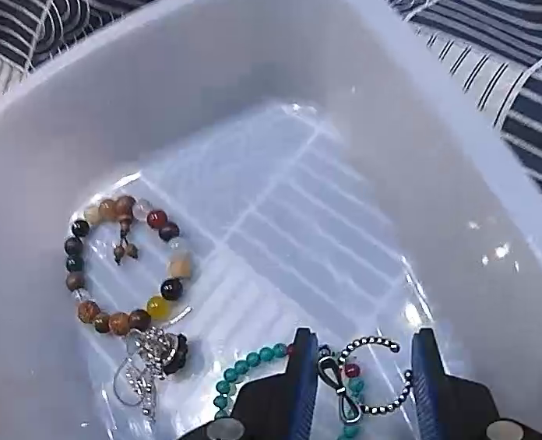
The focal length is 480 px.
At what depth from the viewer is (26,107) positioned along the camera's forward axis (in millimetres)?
209

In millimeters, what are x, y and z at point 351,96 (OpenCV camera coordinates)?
(35, -55, 205)

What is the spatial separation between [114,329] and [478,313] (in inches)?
6.10

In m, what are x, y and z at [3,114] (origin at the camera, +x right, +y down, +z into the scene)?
(-0.134, -0.050, 0.206)

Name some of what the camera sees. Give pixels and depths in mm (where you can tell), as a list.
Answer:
- silver trinket [149,363]: 202 mm
- white plastic bin [67,106]: 216 mm
- bow charm [339,385]: 177 mm
- turquoise bead bracelet [251,363]
- multicolour bead bracelet [126,264]

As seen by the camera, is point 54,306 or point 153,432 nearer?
point 153,432

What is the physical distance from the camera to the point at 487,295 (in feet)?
0.47

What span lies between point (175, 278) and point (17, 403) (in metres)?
0.09

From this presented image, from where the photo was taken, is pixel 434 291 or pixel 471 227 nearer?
pixel 471 227

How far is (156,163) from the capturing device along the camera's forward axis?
248 millimetres

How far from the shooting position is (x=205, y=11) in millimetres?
204

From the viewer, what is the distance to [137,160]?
0.809 ft

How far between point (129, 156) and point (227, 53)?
7.4cm

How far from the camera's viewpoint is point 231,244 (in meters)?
0.22

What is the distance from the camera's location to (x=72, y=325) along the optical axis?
0.22 metres

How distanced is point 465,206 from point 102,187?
186 millimetres

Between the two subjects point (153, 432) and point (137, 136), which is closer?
point (153, 432)

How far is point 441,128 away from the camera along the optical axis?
142 millimetres
